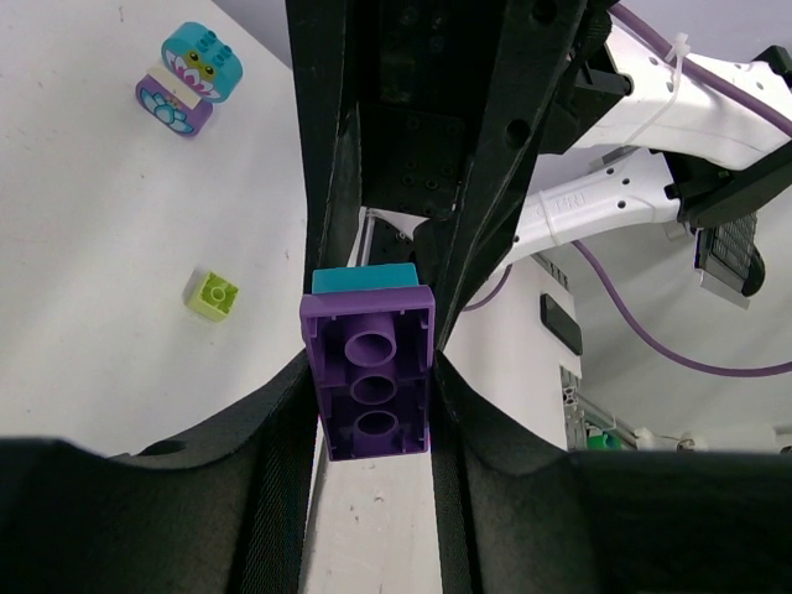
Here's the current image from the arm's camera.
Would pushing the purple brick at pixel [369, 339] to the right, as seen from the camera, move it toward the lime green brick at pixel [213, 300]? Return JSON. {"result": "no"}
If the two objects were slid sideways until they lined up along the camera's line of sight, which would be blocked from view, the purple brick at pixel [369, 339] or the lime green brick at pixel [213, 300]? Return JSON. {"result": "the lime green brick"}
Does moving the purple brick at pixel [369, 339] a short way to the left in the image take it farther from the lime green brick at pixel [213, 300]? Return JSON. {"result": "no"}
